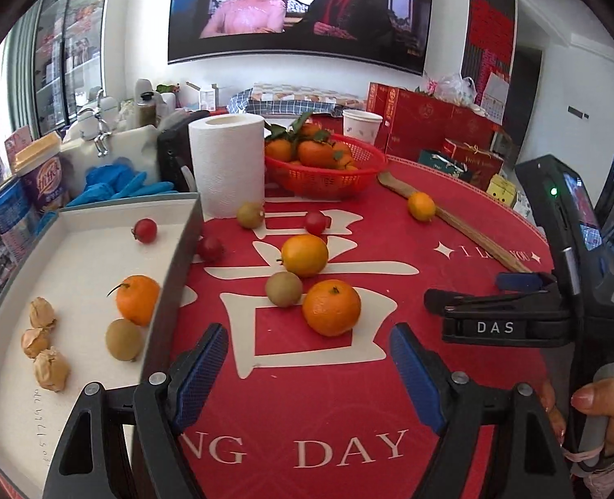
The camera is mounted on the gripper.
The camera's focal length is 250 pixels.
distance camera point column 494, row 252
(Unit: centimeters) Looks like 24.3 cm.
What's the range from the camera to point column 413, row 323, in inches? 6.8 in or so.
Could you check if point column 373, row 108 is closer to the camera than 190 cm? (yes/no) yes
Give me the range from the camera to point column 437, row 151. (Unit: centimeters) That's 132.4 cm.
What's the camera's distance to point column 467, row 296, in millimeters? 136 mm, roughly.
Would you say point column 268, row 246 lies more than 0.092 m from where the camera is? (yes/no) yes
